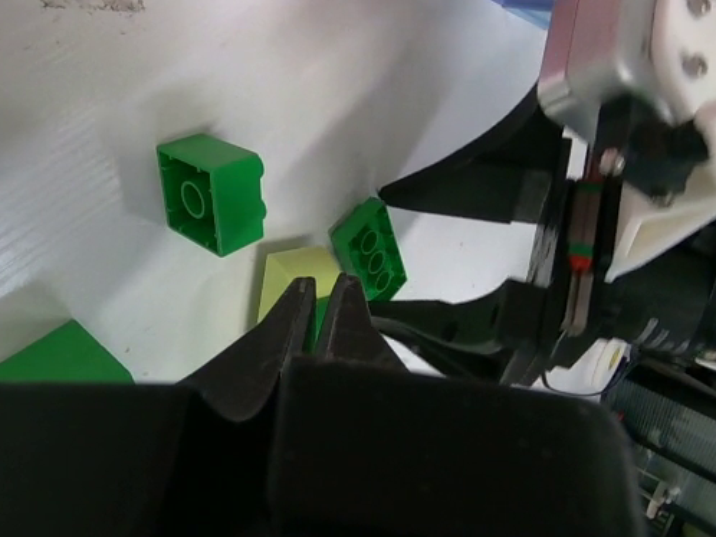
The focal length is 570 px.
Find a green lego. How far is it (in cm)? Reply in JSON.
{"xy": [212, 177], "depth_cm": 17.4}
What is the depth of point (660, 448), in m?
4.04
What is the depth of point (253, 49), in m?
0.21
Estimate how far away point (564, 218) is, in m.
0.18
